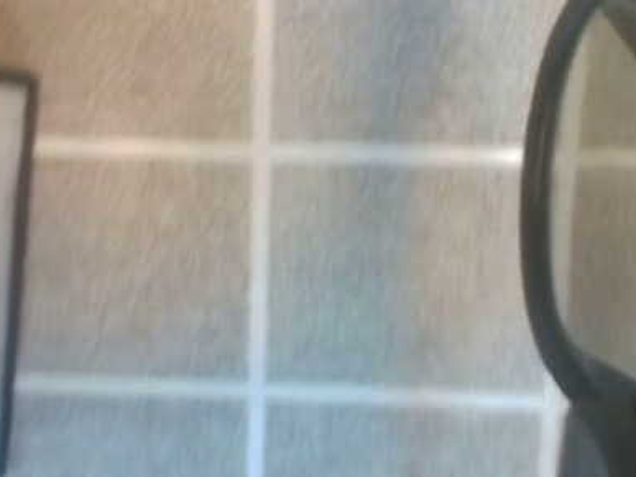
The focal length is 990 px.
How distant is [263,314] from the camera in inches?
6.58

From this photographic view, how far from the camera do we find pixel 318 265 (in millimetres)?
166

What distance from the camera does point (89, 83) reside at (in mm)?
165

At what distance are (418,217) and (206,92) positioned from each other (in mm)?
41

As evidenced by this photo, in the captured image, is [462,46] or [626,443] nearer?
[626,443]

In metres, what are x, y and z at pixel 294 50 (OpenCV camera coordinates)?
(-0.004, -0.031, 0.163)

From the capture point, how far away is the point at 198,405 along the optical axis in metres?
0.169

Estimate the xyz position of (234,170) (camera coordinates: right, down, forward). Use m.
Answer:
(-0.014, -0.011, 0.165)

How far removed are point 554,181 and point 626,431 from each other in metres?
0.066

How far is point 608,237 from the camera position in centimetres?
16.4

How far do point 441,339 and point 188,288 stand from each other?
0.044m

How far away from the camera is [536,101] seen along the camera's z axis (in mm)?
163

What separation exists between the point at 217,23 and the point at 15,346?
6.4cm

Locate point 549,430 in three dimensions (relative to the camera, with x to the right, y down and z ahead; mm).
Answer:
(39, 32, 167)

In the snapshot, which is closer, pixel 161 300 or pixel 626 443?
pixel 626 443

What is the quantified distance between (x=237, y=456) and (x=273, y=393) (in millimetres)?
13

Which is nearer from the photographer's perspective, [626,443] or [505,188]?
[626,443]

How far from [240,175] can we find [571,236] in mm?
55

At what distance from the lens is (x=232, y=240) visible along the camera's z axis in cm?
16.6

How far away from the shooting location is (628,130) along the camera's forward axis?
16.3 centimetres

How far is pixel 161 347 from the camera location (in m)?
0.168
